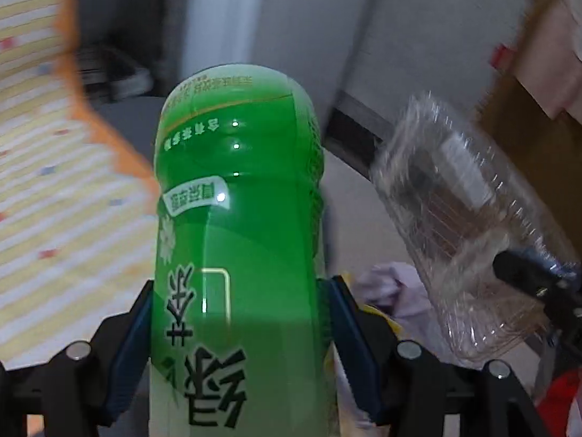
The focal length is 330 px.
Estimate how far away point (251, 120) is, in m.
0.10
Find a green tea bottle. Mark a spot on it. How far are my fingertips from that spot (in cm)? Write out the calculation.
Where the fingertips would meet: pixel (242, 292), depth ≈ 13.1 cm
Green tea bottle: pixel (239, 273), depth ≈ 8.7 cm
Forward = object depth - fingertip depth = 8.7 - 13.1 = -4.4 cm
Right of the fingertips ≈ -0.1 cm
Down from the fingertips ≈ -1.7 cm
Distance = √(forward² + right² + down²) = √((-4.4)² + (-0.1)² + (-1.7)²) = 4.7 cm
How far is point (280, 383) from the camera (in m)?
0.08
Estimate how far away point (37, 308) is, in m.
0.20
